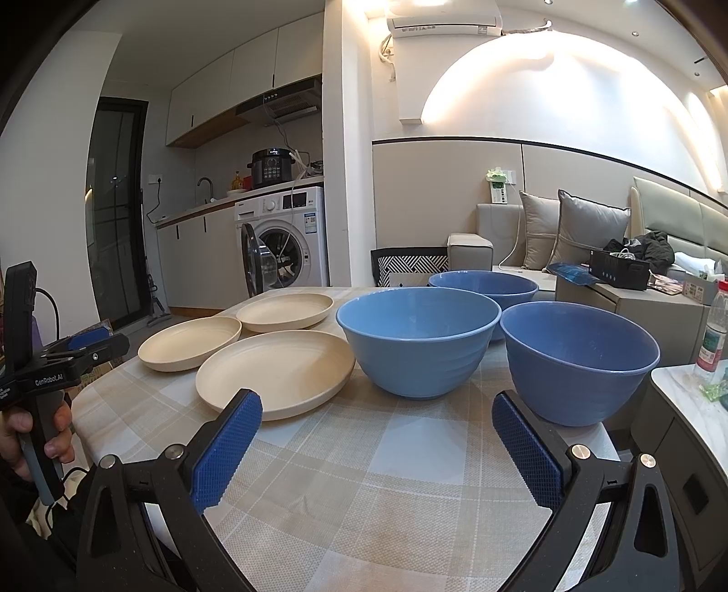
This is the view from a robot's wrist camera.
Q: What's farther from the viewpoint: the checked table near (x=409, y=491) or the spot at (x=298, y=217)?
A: spot at (x=298, y=217)
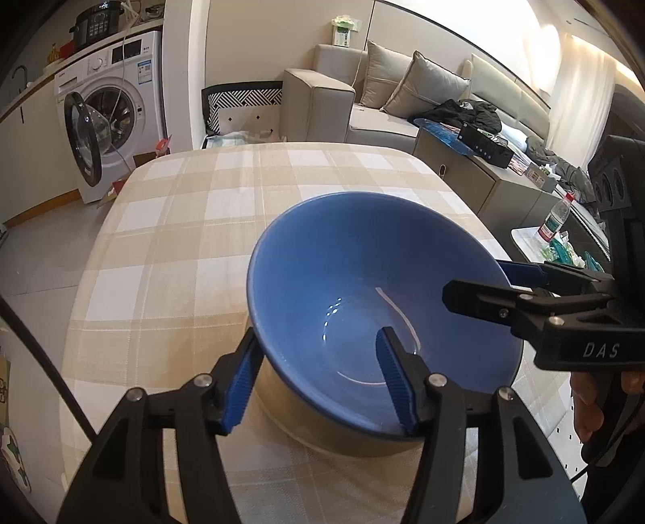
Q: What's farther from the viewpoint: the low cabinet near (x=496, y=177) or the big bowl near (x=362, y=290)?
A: low cabinet
